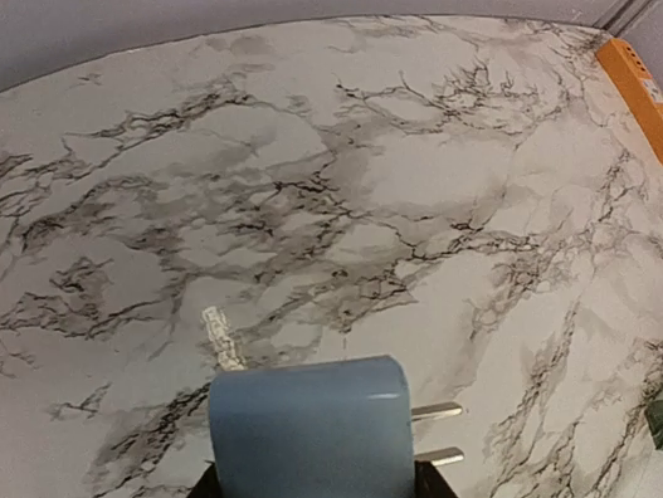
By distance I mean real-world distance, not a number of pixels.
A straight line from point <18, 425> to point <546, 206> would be 36.0 cm long.
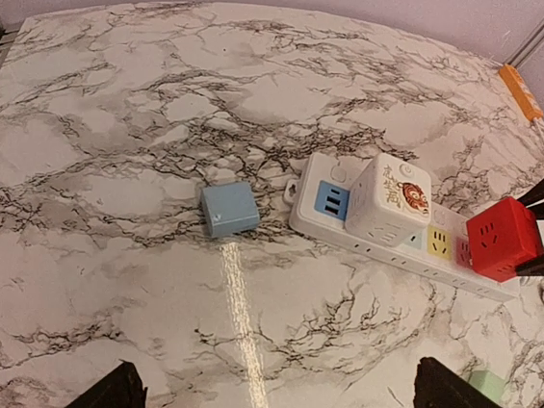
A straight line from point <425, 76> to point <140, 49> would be 46.2 cm long.
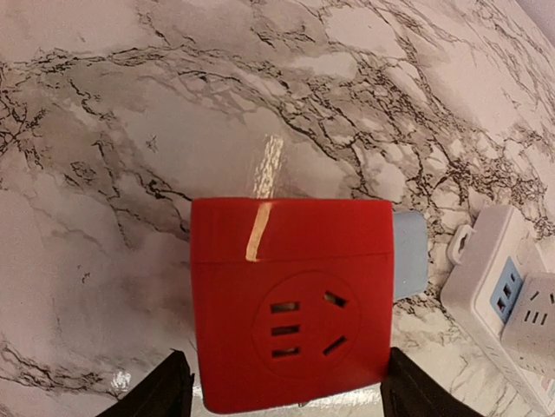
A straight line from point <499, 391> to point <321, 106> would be 29.1 cm long.
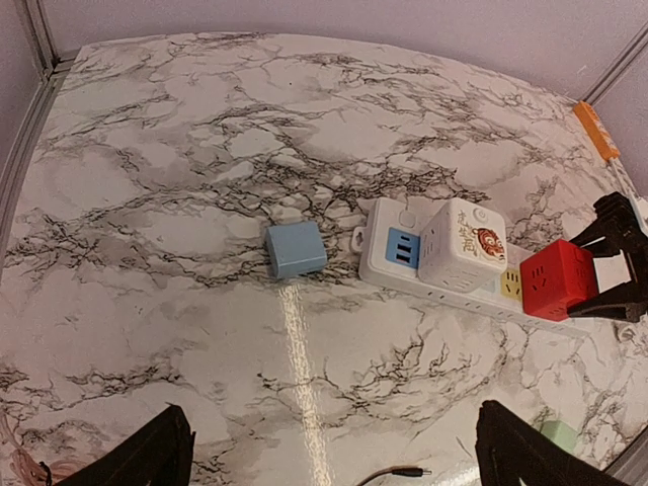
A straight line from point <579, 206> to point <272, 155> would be 48.6 cm long.
